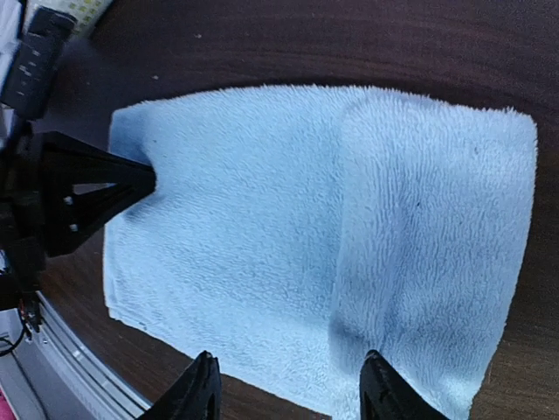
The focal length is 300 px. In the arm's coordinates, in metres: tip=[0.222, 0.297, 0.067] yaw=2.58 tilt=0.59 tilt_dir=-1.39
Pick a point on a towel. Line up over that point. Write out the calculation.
Towel: at (320, 227)
Spot straight below the gripper: (326, 324)
Error right in the image ≈ -0.005 m
Error up in the image ≈ 0.047 m
Image right, in the arm's axes = (cos(yaw), sin(yaw)) = (cos(2.58), sin(2.58)) = (-0.846, 0.533)
Image up, in the arm's axes = (-sin(yaw), cos(yaw)) = (-0.533, -0.846)
Move = error right × image right + error up × image up = -0.005 × (-0.846, 0.533) + 0.047 × (-0.533, -0.846) = (-0.021, -0.042) m
New position = tip + move = (0.222, 0.297) + (-0.021, -0.042) = (0.201, 0.255) m
Distance to move = √((-0.021)² + (-0.042)²) = 0.047 m
Lined up to begin with (within 0.02 m)? 0.047 ≥ 0.02, so no
